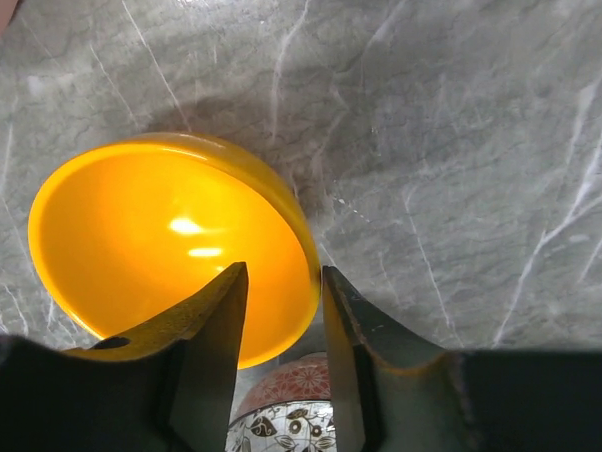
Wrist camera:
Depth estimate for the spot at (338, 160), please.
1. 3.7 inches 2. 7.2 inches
2

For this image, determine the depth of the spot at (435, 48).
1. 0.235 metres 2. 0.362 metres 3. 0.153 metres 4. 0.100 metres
3

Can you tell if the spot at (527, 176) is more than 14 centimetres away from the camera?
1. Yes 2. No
1

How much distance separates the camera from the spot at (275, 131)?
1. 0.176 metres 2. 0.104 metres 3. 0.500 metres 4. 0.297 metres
1

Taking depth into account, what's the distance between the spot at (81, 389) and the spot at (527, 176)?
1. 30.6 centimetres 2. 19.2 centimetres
2

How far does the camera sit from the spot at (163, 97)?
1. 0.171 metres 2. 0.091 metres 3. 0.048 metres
1

